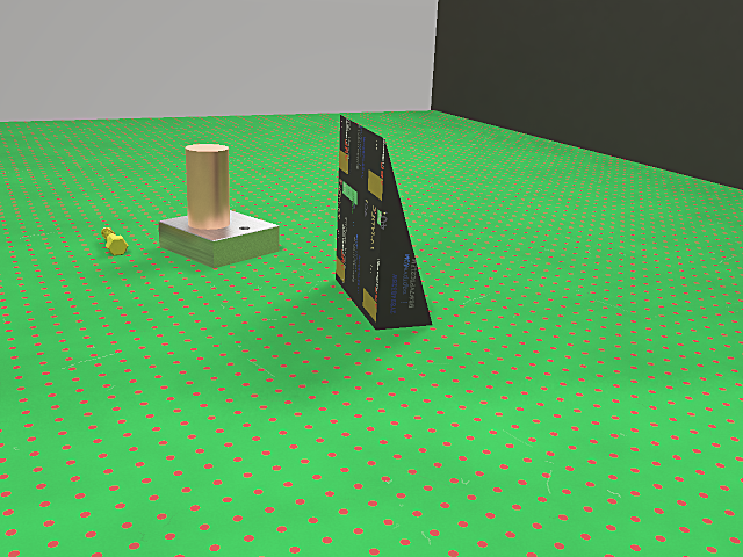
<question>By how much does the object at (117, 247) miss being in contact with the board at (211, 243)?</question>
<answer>0.9 inches</answer>
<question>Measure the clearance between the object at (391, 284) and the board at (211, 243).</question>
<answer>2.7 inches</answer>
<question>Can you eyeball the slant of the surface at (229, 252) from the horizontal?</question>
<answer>90 degrees</answer>
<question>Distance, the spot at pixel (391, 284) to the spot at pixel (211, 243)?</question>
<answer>5.8 inches</answer>
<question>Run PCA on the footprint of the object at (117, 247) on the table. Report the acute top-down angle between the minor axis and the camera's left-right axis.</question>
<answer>30 degrees</answer>
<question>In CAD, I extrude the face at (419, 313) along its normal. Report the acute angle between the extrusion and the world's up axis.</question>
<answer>90 degrees</answer>
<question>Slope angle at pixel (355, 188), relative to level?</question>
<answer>90 degrees</answer>
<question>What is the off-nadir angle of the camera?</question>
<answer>70 degrees</answer>
